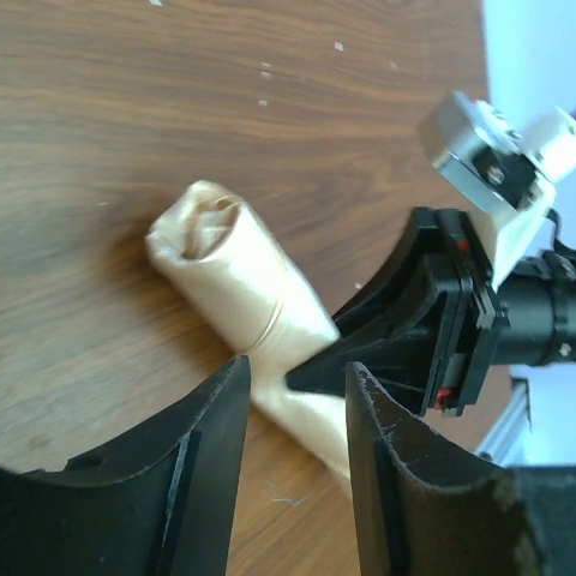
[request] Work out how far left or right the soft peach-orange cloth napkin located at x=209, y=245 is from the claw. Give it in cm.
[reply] left by 4.5
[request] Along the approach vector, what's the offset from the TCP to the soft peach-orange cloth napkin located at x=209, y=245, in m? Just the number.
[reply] 0.086
